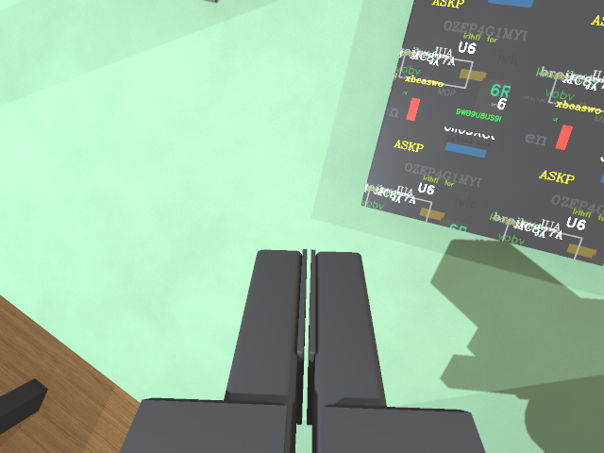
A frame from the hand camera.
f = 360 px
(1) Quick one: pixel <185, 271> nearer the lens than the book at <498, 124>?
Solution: nope
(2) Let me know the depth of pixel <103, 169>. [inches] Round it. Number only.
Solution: 9
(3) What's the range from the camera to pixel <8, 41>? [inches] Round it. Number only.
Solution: 9
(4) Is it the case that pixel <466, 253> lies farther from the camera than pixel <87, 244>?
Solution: nope
